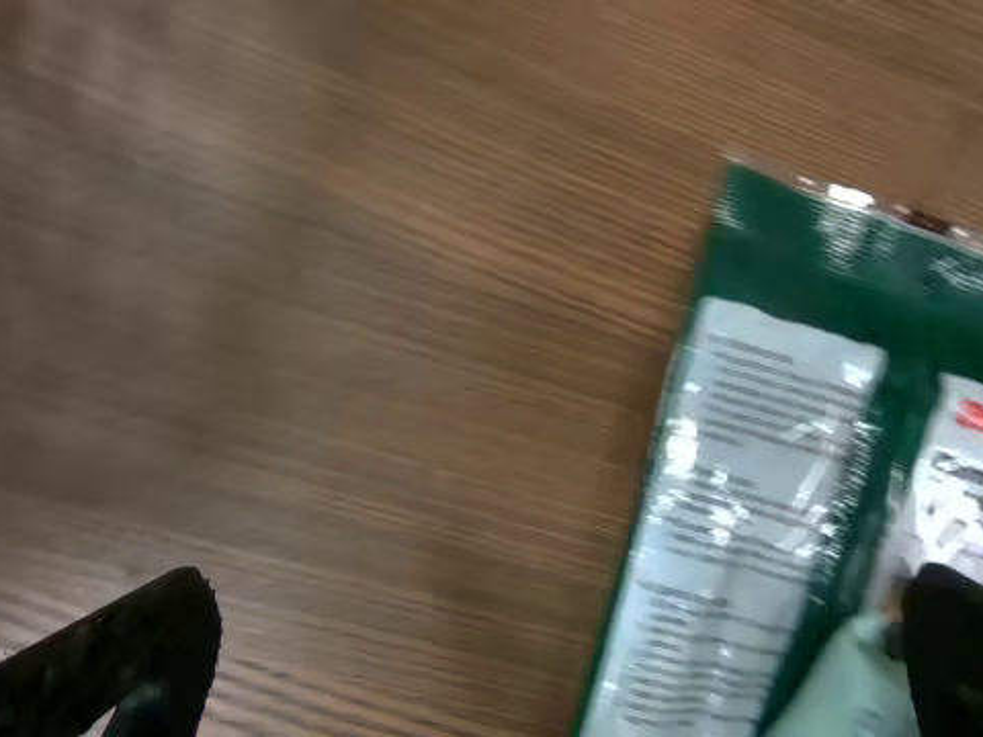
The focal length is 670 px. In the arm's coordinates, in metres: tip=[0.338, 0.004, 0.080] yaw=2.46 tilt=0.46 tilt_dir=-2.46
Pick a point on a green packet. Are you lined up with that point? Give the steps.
Green packet: pixel (883, 432)
Where the gripper would land: (527, 490)
Offset right in the image ≈ 0.098 m
Offset up in the image ≈ 0.017 m
Image right, in the arm's axes = (cos(yaw), sin(yaw)) = (cos(2.46), sin(2.46)) = (-0.777, 0.630)
Image up, in the arm's axes = (-sin(yaw), cos(yaw)) = (-0.630, -0.777)
Move = offset right · image right + offset up · image up = 0.098 · (-0.777, 0.630) + 0.017 · (-0.630, -0.777) = (-0.087, 0.049) m
Goal = tip + move = (0.338, 0.004) + (-0.087, 0.049) = (0.251, 0.053) m
Length of the move = √((-0.087)² + 0.049²) = 0.100 m
Lined up (within 0.02 m)? 0.100 ≥ 0.02, so no
